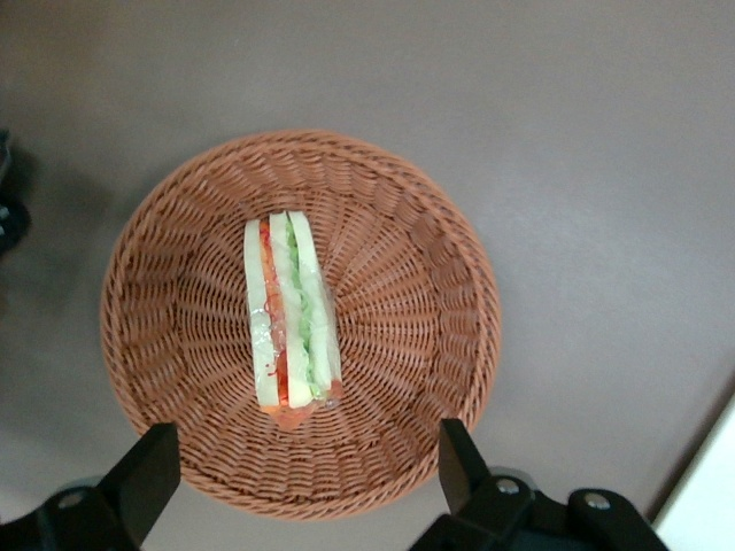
How far is it from the fingertips to the basket at (x=435, y=344)?
Answer:
21.8 centimetres from the fingertips.
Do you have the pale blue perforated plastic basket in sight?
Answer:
no
